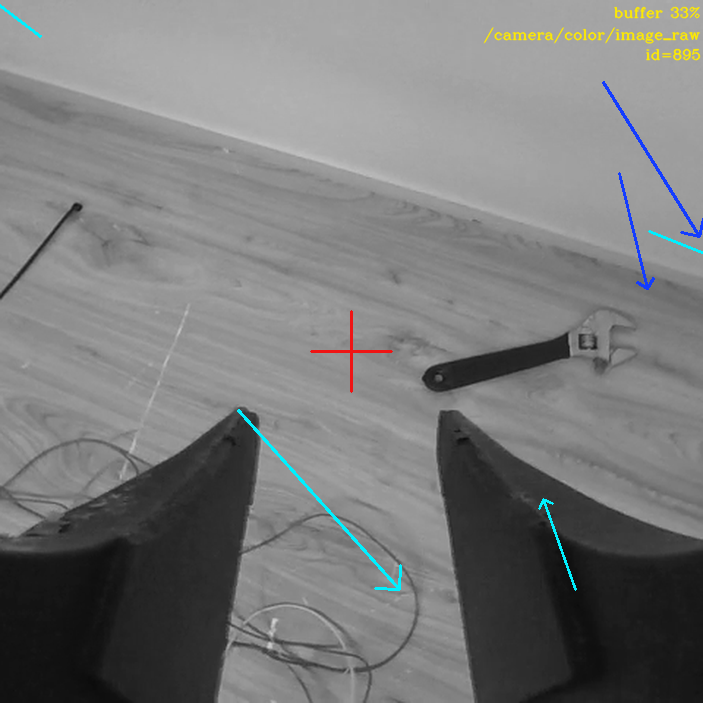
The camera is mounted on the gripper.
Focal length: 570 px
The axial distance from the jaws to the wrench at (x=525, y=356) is 9 in.
